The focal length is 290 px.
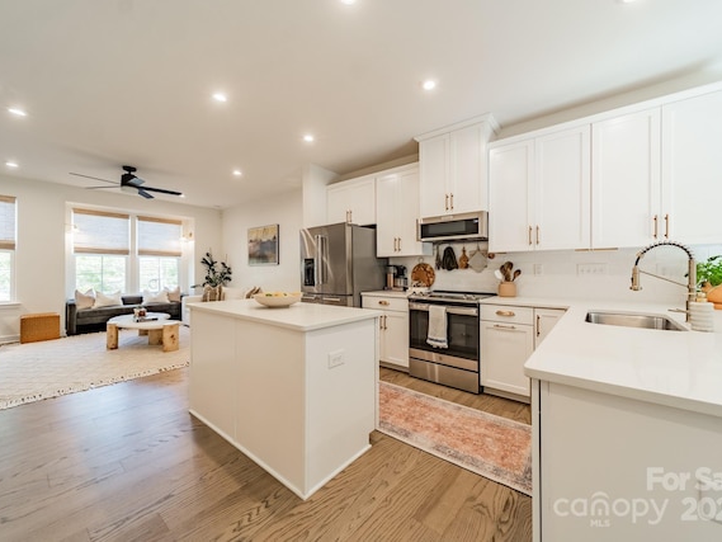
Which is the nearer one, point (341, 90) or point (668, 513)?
point (668, 513)

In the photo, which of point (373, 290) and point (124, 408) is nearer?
point (124, 408)

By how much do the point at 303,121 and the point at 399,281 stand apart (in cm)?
225

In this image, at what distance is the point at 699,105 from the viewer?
2.05 m

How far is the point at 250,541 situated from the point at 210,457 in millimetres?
775

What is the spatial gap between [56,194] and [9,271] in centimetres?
148

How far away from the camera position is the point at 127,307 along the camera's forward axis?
5949 millimetres

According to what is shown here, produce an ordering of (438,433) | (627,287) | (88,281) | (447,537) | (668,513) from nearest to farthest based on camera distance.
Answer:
(668,513)
(447,537)
(438,433)
(627,287)
(88,281)

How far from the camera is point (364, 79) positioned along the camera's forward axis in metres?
2.43

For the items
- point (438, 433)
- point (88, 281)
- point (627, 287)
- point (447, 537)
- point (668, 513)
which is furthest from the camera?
point (88, 281)

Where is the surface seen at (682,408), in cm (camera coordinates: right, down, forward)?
(74, 31, 64)

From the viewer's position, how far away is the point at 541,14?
1.75 metres

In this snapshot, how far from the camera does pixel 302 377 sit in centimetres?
156

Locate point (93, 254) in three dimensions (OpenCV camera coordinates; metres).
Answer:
(-5.43, -0.34, 6.21)

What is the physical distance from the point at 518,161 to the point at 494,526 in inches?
112

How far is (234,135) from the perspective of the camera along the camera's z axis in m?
3.50

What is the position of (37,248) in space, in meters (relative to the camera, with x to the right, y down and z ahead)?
(-5.66, -0.41, 5.39)

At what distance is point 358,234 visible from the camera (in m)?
3.77

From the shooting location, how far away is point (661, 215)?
2202 mm

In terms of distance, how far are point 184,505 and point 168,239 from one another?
22.9 feet

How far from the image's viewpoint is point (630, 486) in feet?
2.38

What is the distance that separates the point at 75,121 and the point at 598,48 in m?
4.84

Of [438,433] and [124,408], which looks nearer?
[438,433]
